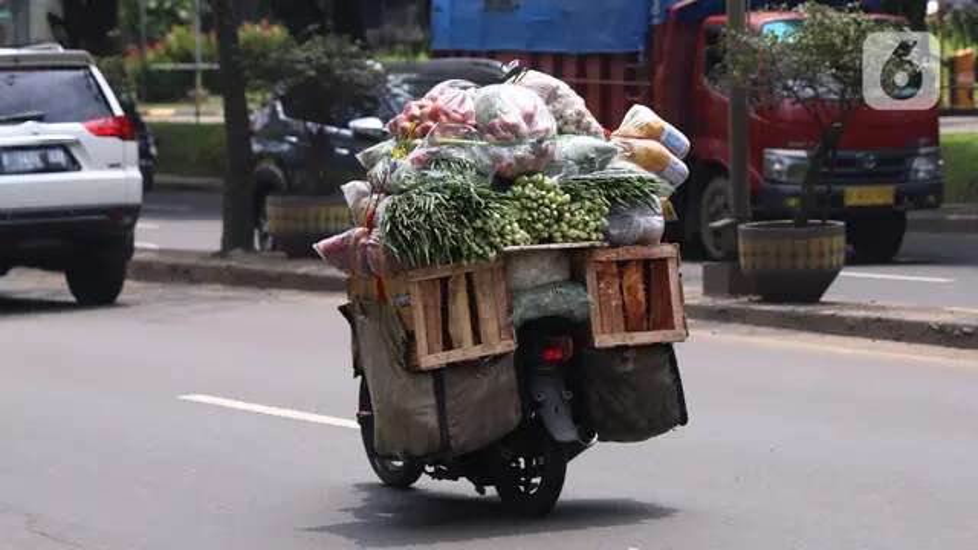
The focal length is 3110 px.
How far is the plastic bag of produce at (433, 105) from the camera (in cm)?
1242.4
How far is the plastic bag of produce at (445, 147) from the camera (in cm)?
1215.1
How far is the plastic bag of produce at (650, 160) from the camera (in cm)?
1282.8
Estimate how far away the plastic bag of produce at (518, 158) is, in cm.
1217.3
